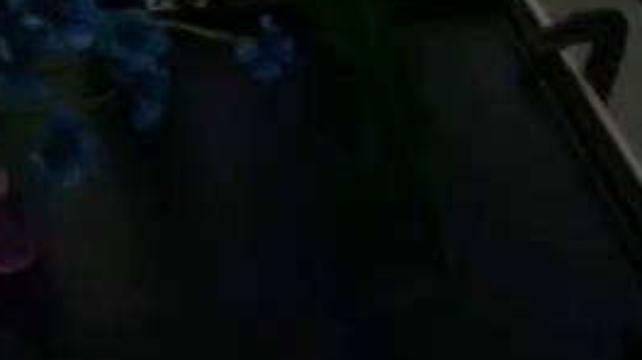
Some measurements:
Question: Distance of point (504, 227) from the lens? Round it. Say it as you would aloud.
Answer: Twenty-three inches

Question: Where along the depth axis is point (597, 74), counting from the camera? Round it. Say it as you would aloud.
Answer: Twenty-nine inches

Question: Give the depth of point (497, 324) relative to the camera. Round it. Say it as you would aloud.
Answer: Twenty inches

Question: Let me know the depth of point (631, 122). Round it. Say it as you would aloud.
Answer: Seventy-six inches

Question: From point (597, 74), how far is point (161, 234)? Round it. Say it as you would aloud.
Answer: Seventeen inches

